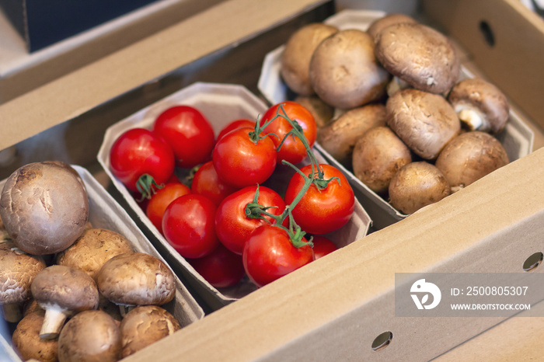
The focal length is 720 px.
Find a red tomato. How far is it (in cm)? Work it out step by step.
Location: (322, 201)
Edge pixels: (285, 194), (354, 207)
Size in the image = √((354 - 285)² + (207 - 194)²) = 70 px
True size ≈ 4.5 cm
Distance = focal length · true size / size in the image = 720 · 4.5 / 70 = 46.3 cm
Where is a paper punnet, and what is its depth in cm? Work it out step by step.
Location: (367, 196)
Edge pixels: (262, 67), (511, 161)
Size in the image = √((511 - 262)² + (161 - 67)²) = 266 px
True size ≈ 20.1 cm
Distance = focal length · true size / size in the image = 720 · 20.1 / 266 = 54.4 cm
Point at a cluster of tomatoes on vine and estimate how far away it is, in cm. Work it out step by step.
Location: (235, 192)
Edge pixels: (109, 154), (345, 222)
Size in the image = √((345 - 109)² + (222 - 154)²) = 246 px
True size ≈ 16.0 cm
Distance = focal length · true size / size in the image = 720 · 16.0 / 246 = 46.8 cm
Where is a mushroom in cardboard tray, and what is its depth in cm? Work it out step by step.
Location: (418, 57)
Edge pixels: (377, 35), (458, 78)
Size in the image = √((458 - 377)² + (78 - 35)²) = 92 px
True size ≈ 6.5 cm
Distance = focal length · true size / size in the image = 720 · 6.5 / 92 = 50.9 cm
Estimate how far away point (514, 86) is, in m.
0.61
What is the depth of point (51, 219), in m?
0.44
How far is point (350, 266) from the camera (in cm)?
41.6
